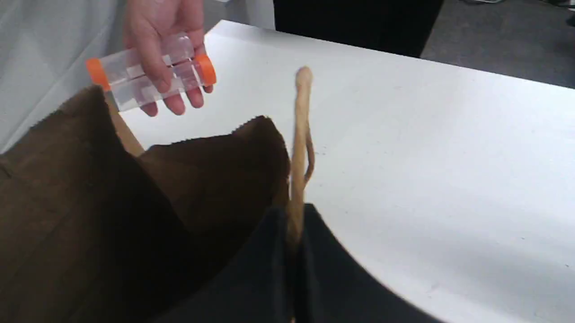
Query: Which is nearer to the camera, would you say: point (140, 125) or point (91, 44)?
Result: point (140, 125)
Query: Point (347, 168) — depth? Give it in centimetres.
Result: 51.1
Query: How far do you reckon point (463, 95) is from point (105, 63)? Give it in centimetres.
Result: 46.4
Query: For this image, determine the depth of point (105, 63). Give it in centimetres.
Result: 39.4
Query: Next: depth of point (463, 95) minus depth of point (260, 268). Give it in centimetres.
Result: 49.6
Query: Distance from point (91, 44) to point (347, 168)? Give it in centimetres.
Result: 103.0
